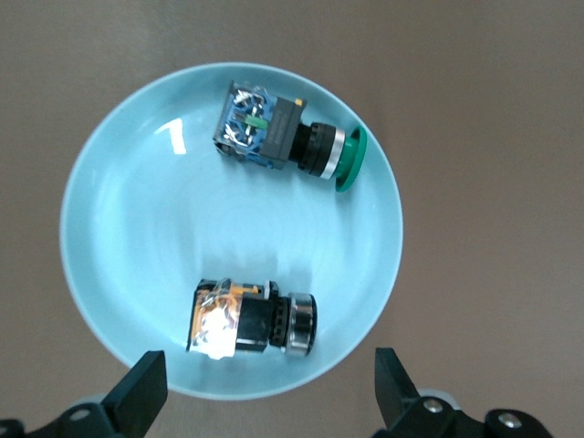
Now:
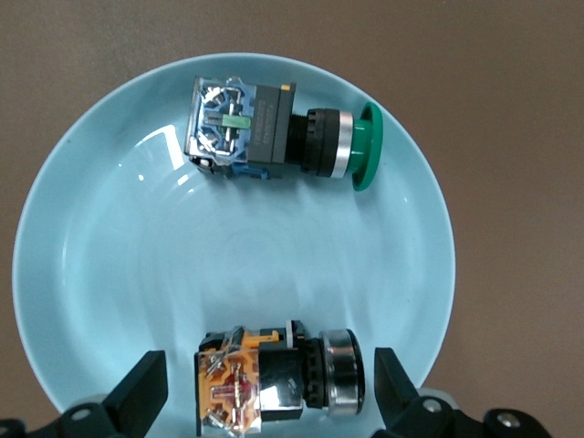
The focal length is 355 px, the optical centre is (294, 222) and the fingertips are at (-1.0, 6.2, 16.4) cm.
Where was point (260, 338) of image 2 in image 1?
[243, 289]
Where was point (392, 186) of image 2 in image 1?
[365, 193]
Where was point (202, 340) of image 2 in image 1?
[199, 283]
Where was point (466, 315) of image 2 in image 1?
[401, 301]
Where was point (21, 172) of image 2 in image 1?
[74, 125]
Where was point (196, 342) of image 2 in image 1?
[194, 284]
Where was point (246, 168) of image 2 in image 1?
[257, 158]
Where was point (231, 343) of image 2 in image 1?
[221, 288]
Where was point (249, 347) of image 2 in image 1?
[235, 293]
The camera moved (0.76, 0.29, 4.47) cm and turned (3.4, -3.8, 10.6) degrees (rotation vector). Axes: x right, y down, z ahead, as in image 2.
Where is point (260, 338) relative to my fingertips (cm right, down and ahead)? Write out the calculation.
Match in image 1: (243, 289)
Lens distortion: small
Without the rotation = (243, 289) rotated by (-3.4, 3.8, -10.6) degrees = (281, 317)
Disparity in x = 281 − 260 = 21 px
Pixels from centre = 281 − 294 = -13 px
Depth = (focal length × move right − pixels from centre × move ahead) ÷ disparity = (355 × 0.76 − (-13) × 4.47) ÷ 21 = (269.8 − (-58.11)) ÷ 21 = 327.91 ÷ 21 = 15.6 cm
Right of the camera = (x − centre x) × depth ÷ focal length = (260 − 294) × 15.6 ÷ 355 = -1.5 cm
Down from the camera = (y − centre y) × depth ÷ focal length = (338 − 222) × 15.6 ÷ 355 = 5.1 cm
Offset = (right, down, depth) − fingertips = (-1.5, 5.1, 15.6) − (-1.0, 6.2, 16.4) = (-0.5, -1.1, -0.8) cm
Between the fingers? maybe
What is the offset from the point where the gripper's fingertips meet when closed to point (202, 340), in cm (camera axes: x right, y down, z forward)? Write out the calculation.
Match in image 1: (199, 283)
Lens distortion: small
Without the rotation = (199, 283) rotated by (-3.4, 3.8, -10.6) degrees = (237, 318)
Disparity in x = 237 − 202 = 35 px
Pixels from centre = 237 − 294 = -57 px
Depth = (focal length × move right − pixels from centre × move ahead) ÷ disparity = (355 × 0.76 − (-57) × 4.47) ÷ 35 = (269.8 − (-254.79)) ÷ 35 = 524.59 ÷ 35 = 15.0 cm
Right of the camera = (x − centre x) × depth ÷ focal length = (202 − 294) × 15.0 ÷ 355 = -3.9 cm
Down from the camera = (y − centre y) × depth ÷ focal length = (340 − 222) × 15.0 ÷ 355 = 5.0 cm
Offset = (right, down, depth) − fingertips = (-3.9, 5.0, 15.0) − (-1.0, 6.2, 16.4) = (-2.9, -1.2, -1.4) cm
Between the fingers? maybe
